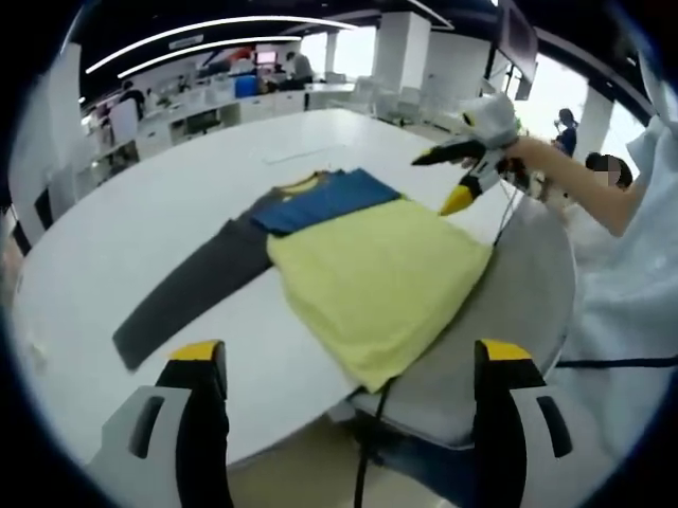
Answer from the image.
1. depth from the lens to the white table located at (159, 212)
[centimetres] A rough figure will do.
About 41 centimetres from the camera.
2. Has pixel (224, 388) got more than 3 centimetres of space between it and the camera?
Yes
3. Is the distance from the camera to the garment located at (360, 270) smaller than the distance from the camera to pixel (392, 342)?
No
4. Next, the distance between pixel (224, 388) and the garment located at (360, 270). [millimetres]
Approximately 280 millimetres.
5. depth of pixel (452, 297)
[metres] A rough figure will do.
0.32 metres.
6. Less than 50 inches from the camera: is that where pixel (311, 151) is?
Yes
